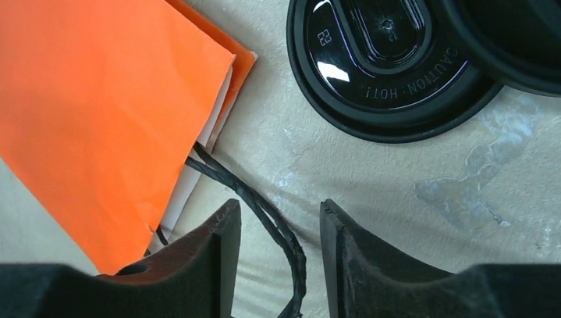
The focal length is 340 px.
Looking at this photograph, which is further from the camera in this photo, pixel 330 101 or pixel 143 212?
pixel 143 212

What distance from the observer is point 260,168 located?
0.180 m

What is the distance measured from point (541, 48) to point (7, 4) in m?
0.295

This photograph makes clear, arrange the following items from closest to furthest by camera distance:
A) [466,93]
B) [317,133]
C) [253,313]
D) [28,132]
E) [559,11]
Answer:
[559,11], [466,93], [317,133], [253,313], [28,132]

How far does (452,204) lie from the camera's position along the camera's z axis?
0.139 metres

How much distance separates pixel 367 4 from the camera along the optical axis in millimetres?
122

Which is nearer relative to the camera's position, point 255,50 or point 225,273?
point 225,273

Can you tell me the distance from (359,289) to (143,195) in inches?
6.31

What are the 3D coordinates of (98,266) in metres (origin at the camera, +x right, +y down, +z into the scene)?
(-0.136, 0.081, 0.250)

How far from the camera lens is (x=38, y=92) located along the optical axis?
23.1 cm

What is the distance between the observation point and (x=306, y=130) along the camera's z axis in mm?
163

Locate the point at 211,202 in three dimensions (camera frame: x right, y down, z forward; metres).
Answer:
(-0.042, 0.026, 0.203)

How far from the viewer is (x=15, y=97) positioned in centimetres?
24.6

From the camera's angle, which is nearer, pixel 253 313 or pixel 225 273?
pixel 225 273

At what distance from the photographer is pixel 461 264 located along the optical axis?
0.143m

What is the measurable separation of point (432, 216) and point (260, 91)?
9.9 centimetres

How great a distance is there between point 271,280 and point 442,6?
0.521ft

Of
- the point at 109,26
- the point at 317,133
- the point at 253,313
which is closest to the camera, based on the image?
the point at 317,133

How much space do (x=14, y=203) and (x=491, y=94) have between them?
39.7 centimetres

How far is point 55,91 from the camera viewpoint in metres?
0.221

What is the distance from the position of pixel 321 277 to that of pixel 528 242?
0.312 ft

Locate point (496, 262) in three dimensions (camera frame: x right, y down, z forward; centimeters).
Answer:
(8.9, 4.3, 13.6)

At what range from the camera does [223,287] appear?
100mm
